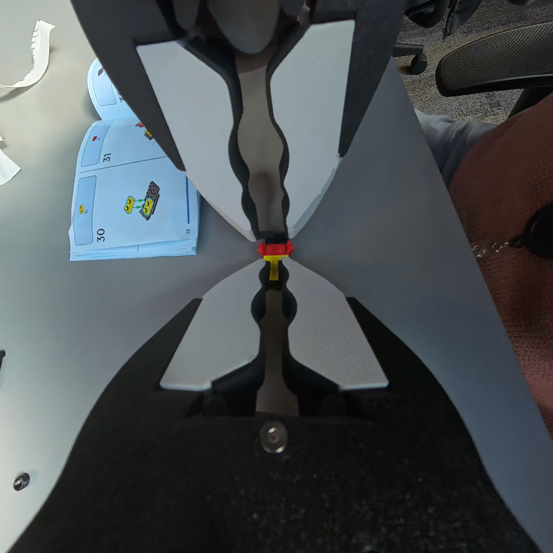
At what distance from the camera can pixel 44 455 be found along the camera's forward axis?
0.144 metres

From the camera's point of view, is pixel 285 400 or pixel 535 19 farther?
pixel 535 19

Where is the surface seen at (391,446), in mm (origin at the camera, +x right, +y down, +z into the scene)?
(24, 35, 48)

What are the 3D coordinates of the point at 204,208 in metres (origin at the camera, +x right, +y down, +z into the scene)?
(-0.055, -0.052, 0.176)

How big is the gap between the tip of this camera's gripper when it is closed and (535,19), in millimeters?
1882

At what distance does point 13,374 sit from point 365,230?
0.260 metres

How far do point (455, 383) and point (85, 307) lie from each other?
242mm

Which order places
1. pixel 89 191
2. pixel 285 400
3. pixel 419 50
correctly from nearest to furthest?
pixel 285 400
pixel 89 191
pixel 419 50

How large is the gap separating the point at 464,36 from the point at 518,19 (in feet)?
0.813

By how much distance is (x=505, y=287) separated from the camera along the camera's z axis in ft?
0.515

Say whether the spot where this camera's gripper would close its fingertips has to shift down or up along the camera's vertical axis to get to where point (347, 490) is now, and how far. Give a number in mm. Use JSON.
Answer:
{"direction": "down", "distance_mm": 49}

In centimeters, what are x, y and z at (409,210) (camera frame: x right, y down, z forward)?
(9.0, -4.4, 15.6)

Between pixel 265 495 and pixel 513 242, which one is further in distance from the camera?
pixel 513 242

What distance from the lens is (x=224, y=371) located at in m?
0.067

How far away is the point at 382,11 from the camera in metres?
0.067

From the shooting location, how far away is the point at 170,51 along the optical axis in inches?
2.85

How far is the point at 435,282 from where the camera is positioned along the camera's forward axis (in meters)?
0.142

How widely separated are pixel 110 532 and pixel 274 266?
0.399 ft

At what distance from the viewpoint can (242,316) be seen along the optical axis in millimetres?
85

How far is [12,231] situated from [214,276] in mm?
184

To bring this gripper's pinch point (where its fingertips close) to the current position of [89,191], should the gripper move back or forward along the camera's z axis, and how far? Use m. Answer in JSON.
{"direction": "forward", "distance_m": 0.034}

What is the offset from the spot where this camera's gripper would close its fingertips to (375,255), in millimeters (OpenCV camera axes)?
(65, -4, 8)

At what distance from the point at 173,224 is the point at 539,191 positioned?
23.6 cm

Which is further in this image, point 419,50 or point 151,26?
point 419,50

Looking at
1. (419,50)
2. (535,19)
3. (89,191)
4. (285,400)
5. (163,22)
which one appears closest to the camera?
(163,22)

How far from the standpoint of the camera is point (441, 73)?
0.334 m

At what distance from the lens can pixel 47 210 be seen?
0.195 metres
